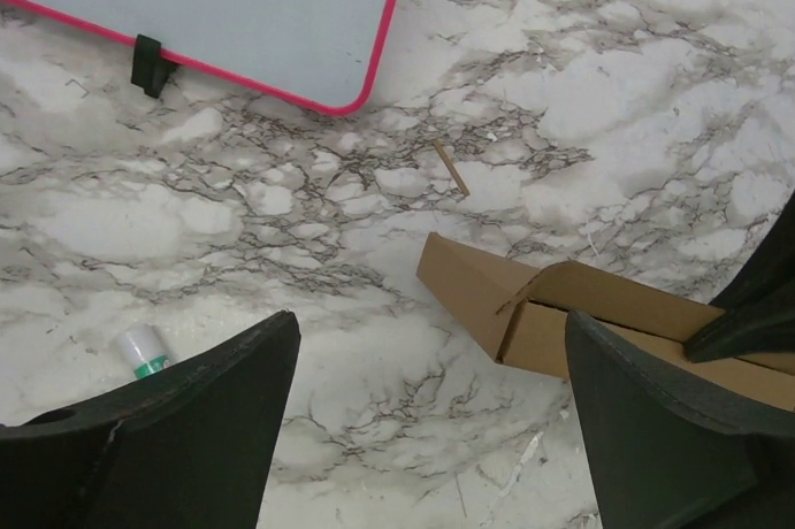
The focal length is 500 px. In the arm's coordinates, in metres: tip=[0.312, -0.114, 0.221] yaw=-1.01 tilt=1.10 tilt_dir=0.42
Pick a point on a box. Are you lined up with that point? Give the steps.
Box: pixel (509, 299)
Where the gripper would land, going straight down: (361, 347)
Offset right in the picture ≈ 0.045 m
Offset up in the picture ≈ 0.014 m
Picture right, in the arm's axes = (cos(yaw), sin(yaw)) = (cos(-1.01), sin(-1.01)) = (0.532, -0.847)
Picture up, in the arm's axes = (-sin(yaw), cos(yaw)) = (0.847, 0.532)
Move = offset right · picture right + offset up · picture up = 0.045 · (0.532, -0.847) + 0.014 · (0.847, 0.532) = (0.036, -0.031) m
Target = tip + move = (0.312, -0.114) + (0.036, -0.031) = (0.348, -0.145) m
Distance to move = √(0.036² + (-0.031)²) = 0.048 m
Lined up (within 0.02 m)? 0.048 ≥ 0.02, so no
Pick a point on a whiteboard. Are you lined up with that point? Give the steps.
Whiteboard: pixel (282, 33)
Where the gripper would land, going straight down: (361, 347)
Offset right in the picture ≈ -0.061 m
Offset up in the picture ≈ 0.187 m
Picture right, in the arm's axes = (cos(yaw), sin(yaw)) = (cos(-1.01), sin(-1.01)) = (0.532, -0.847)
Picture up, in the arm's axes = (-sin(yaw), cos(yaw)) = (0.847, 0.532)
Move = offset right · picture right + offset up · picture up = -0.061 · (0.532, -0.847) + 0.187 · (0.847, 0.532) = (0.126, 0.151) m
Target = tip + move = (0.312, -0.114) + (0.126, 0.151) = (0.438, 0.037) m
Distance to move = √(0.126² + 0.151²) = 0.197 m
Lined up (within 0.02 m)? 0.197 ≥ 0.02, so no
